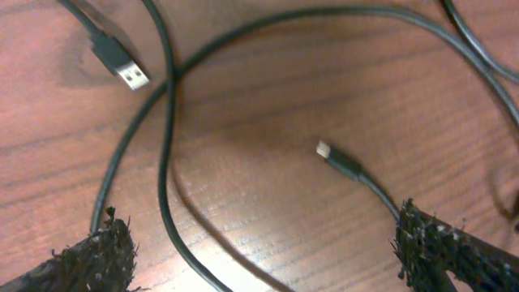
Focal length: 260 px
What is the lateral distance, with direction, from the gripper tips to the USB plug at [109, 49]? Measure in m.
My estimate is 0.082 m left.

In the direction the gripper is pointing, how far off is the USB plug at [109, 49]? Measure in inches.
3.1 in along the approach axis.

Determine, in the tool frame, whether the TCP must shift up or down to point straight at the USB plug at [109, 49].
Move the gripper up.

